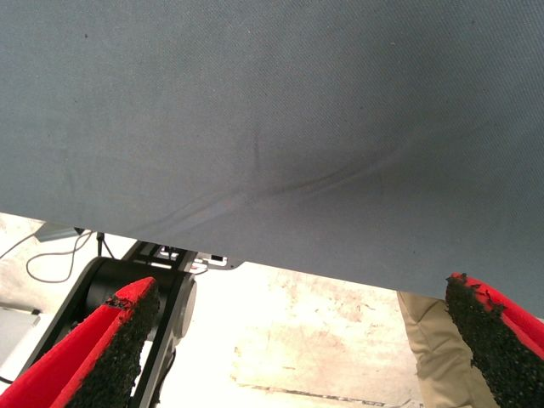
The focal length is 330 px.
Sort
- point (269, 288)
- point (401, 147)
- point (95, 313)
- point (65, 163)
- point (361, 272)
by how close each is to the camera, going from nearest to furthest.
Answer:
point (95, 313) → point (401, 147) → point (65, 163) → point (361, 272) → point (269, 288)

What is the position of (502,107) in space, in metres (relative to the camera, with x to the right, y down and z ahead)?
(0.122, -0.050, 0.174)

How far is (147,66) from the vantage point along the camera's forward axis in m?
0.175

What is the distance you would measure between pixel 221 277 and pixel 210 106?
4.985ft

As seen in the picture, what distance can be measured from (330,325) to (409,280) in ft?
5.332

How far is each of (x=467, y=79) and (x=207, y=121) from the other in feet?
0.466

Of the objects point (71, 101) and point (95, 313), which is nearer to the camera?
point (95, 313)

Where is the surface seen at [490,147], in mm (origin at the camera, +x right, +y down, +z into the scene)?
(124, -30, 188)

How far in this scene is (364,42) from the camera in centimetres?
16.1

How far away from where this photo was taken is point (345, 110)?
18.2 centimetres

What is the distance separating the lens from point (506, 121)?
179 millimetres

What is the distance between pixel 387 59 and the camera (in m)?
0.165

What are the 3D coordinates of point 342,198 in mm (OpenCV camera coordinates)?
(44, -1, 217)

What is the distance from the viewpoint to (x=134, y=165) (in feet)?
0.697

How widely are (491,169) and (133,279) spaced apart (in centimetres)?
53.6

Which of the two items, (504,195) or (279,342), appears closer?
(504,195)

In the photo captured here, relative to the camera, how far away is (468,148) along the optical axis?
18.9cm

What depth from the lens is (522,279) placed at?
0.813ft

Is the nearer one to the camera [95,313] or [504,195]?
[95,313]

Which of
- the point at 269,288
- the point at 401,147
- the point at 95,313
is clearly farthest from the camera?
the point at 269,288

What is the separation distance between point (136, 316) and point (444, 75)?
17.6 cm

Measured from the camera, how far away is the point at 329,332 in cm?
179.3

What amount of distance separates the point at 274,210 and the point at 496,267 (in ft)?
0.569
